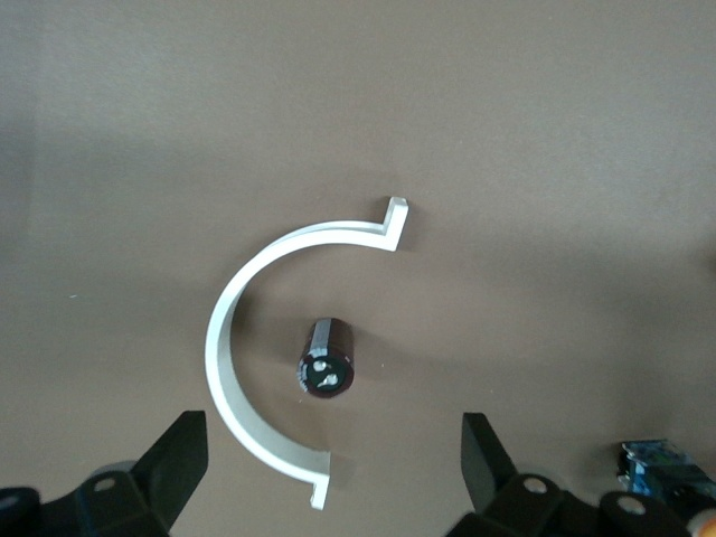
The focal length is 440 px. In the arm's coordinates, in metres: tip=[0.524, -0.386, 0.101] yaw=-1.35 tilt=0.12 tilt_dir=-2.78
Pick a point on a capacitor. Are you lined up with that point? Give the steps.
Capacitor: at (326, 359)
Going straight down, the gripper lands at: (339, 371)
Gap right in the picture ≈ -0.007 m
Gap up in the picture ≈ 0.007 m
Picture right, in the arm's axes = (cos(yaw), sin(yaw)) = (cos(-1.35), sin(-1.35)) = (0.219, -0.976)
Picture up, in the arm's axes = (-sin(yaw), cos(yaw)) = (0.976, 0.219)
Move = gap right × picture right + gap up × picture up = -0.007 × (0.219, -0.976) + 0.007 × (0.976, 0.219) = (0.005, 0.008) m
Target = tip + move = (0.524, -0.386) + (0.005, 0.008) = (0.529, -0.378) m
Distance to move = √(0.005² + 0.008²) = 0.009 m
Lined up (within 0.02 m)? 0.009 < 0.02, so yes
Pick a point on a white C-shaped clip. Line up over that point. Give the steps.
White C-shaped clip: at (223, 368)
Going straight down, the gripper lands at: (339, 371)
Gap right in the picture ≈ -0.069 m
Gap up in the picture ≈ -0.011 m
Picture right, in the arm's axes = (cos(yaw), sin(yaw)) = (cos(-1.35), sin(-1.35)) = (0.219, -0.976)
Picture up, in the arm's axes = (-sin(yaw), cos(yaw)) = (0.976, 0.219)
Move = gap right × picture right + gap up × picture up = -0.069 × (0.219, -0.976) + (-0.011) × (0.976, 0.219) = (-0.026, 0.065) m
Target = tip + move = (0.524, -0.386) + (-0.026, 0.065) = (0.498, -0.321) m
Distance to move = √((-0.026)² + 0.065²) = 0.070 m
Lined up before moving (within 0.02 m)? 0.070 ≥ 0.02, so no
